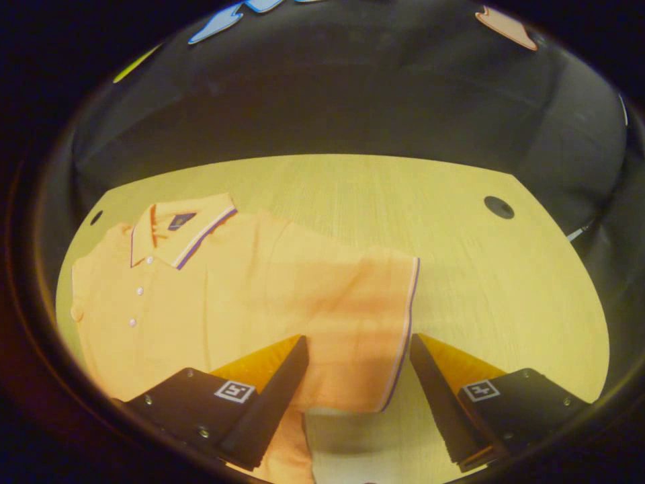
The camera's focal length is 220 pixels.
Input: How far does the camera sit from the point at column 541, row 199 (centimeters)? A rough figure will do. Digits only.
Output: 26
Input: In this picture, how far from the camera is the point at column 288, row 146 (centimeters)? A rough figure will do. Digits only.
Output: 34
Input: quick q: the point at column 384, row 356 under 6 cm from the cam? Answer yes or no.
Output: no
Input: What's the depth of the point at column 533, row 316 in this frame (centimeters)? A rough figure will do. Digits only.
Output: 11
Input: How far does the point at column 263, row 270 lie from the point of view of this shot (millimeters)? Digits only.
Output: 182
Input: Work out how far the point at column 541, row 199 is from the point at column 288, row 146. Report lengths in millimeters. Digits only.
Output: 518
